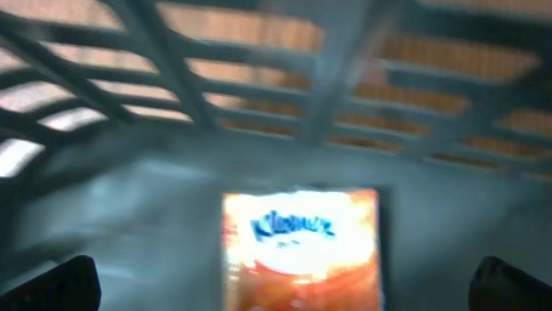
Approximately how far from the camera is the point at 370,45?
0.207 feet

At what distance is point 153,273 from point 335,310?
0.07 meters

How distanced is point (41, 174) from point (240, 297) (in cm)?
8.9

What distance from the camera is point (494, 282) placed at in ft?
0.29

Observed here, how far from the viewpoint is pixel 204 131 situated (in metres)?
0.15

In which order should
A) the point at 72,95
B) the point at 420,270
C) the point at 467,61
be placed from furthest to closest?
the point at 420,270 → the point at 72,95 → the point at 467,61

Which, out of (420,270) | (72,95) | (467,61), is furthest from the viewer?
(420,270)

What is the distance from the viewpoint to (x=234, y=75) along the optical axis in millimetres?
87

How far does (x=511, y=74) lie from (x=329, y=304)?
8.8cm

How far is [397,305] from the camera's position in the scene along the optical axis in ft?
0.50

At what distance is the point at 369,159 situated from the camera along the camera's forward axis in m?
0.15

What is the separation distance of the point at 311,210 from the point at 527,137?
6.5 centimetres

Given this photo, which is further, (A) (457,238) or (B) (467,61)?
(A) (457,238)

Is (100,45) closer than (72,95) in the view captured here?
Yes

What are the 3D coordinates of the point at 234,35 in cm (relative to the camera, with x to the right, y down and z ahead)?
(-0.7, -2.0, 6.7)

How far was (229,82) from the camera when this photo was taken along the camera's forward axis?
9.1 cm

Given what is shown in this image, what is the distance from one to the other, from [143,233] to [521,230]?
0.487 ft

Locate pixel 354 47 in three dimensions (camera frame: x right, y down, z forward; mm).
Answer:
(13, -18, 65)

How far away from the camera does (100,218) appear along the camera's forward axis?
0.16 m

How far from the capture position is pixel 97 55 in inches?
3.36

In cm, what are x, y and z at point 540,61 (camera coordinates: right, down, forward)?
(4.2, -1.5, 6.0)

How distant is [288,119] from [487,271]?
0.06m

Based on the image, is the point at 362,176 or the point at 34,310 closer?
the point at 34,310
